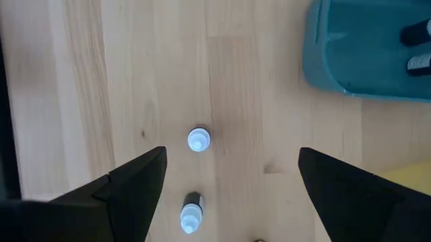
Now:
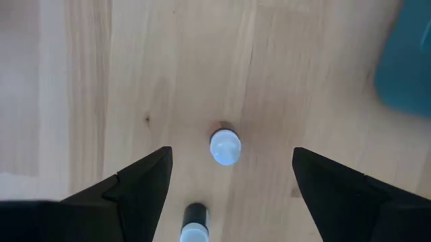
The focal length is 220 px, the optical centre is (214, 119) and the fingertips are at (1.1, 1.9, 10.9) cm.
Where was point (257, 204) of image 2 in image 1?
[239, 184]
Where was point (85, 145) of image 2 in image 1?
[100, 163]
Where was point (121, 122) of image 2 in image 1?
[124, 139]
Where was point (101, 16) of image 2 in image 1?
[98, 66]
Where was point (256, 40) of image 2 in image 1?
[210, 62]
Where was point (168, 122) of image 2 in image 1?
[158, 133]
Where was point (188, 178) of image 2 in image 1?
[182, 175]
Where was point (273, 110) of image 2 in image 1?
[234, 109]
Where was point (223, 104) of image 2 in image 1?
[196, 111]
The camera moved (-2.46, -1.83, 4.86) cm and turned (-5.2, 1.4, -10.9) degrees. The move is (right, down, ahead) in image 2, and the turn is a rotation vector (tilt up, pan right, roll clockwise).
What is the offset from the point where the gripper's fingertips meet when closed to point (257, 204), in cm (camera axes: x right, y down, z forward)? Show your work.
Same point in image 1: (239, 184)
Lens distortion: small
With the camera's turn undone = (239, 184) rotated by (5.2, -1.4, 10.9) degrees = (223, 166)
Parallax in y = 166 − 204 = -38 px
Pixels from centre = 166 − 119 = 47 px
Depth = (focal length × move down − pixels from centre × move ahead) / parallax = (220 × (-1.83) − 47 × 4.86) / (-38) = (-402.6 − 228.42) / (-38) = -631.02 / (-38) = 16.6 cm
Right of the camera = (x − centre x) × depth / focal length = (257 − 214) × 16.6 / 220 = 3.2 cm
Down from the camera = (y − centre y) × depth / focal length = (204 − 119) × 16.6 / 220 = 6.4 cm
From the fingertips = (right, down, depth) − fingertips = (3.2, 6.4, 16.6) − (1.1, 1.9, 10.9) = (2.1, 4.5, 5.7) cm
Between the fingers? no
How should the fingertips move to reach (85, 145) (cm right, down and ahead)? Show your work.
Same point in image 1: (100, 163)
Lens distortion: small
With the camera's turn undone = (100, 163) rotated by (5.2, -1.4, 10.9) degrees = (90, 120)
Parallax in y = 120 − 145 = -25 px
Pixels from centre = 120 − 119 = 1 px
Depth = (focal length × move down − pixels from centre × move ahead) / parallax = (220 × (-1.83) − 1 × 4.86) / (-25) = (-402.6 − 4.86) / (-25) = -407.46 / (-25) = 16.3 cm
Right of the camera = (x − centre x) × depth / focal length = (85 − 214) × 16.3 / 220 = -9.6 cm
Down from the camera = (y − centre y) × depth / focal length = (145 − 119) × 16.3 / 220 = 1.9 cm
From the fingertips = (right, down, depth) − fingertips = (-9.6, 1.9, 16.3) − (1.1, 1.9, 10.9) = (-10.7, 0.0, 5.4) cm
Between the fingers? no
